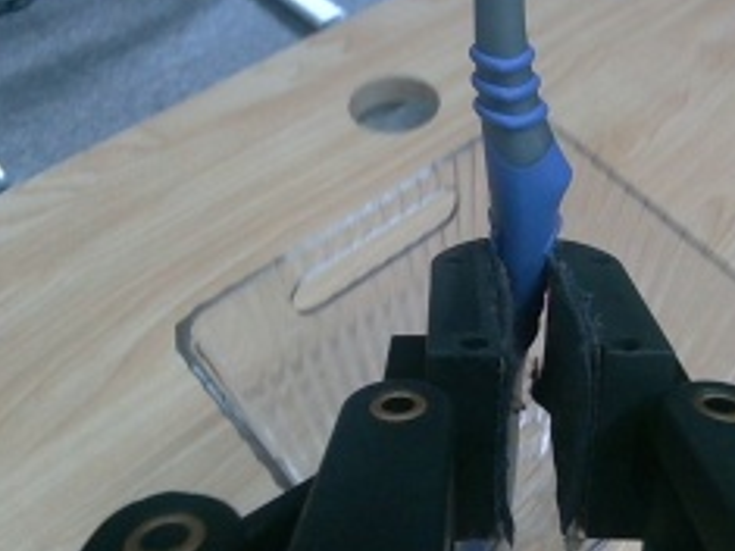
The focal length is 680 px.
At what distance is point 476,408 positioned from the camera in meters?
0.08

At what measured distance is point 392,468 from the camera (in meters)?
0.06

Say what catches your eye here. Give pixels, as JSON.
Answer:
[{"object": "clear rectangular plastic container", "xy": [264, 358]}]

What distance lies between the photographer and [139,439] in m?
0.27

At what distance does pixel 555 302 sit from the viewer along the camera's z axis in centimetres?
9.1

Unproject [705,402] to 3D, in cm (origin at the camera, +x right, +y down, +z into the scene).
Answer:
(3.7, 1.4, 7.0)

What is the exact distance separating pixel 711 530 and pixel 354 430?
3.5cm

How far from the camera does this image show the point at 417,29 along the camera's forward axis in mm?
417

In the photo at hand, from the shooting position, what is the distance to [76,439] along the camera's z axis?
0.883ft

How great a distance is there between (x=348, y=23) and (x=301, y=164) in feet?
0.41

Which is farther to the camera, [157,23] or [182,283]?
[157,23]

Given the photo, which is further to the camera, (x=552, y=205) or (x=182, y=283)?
(x=182, y=283)

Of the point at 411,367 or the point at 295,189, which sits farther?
the point at 295,189

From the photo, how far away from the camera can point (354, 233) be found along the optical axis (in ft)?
0.55

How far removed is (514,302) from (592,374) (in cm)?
2.5

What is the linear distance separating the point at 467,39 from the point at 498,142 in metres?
0.35

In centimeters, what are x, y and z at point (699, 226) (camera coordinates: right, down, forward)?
(15.4, -2.3, 29.8)

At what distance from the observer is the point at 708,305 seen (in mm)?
161
